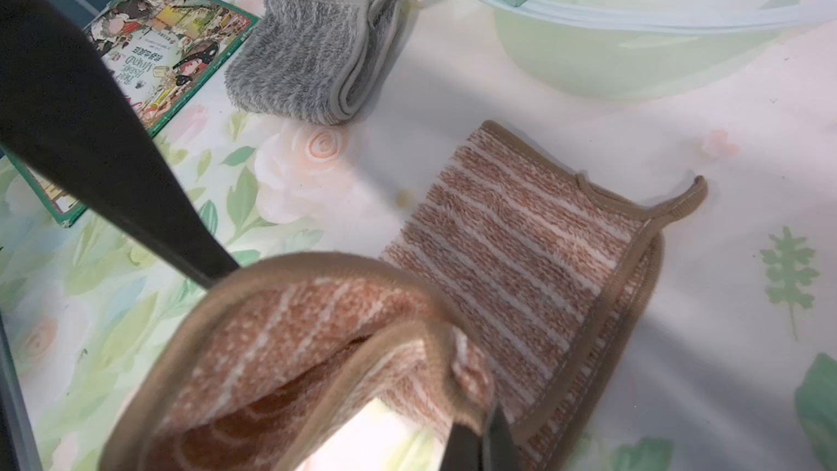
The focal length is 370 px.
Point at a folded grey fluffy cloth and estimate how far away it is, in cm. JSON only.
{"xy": [308, 51], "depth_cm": 28.5}
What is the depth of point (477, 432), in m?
0.08
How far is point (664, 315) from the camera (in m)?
0.17
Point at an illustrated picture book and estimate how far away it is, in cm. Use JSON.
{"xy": [167, 40], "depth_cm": 36.9}
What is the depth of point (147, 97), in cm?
34.0
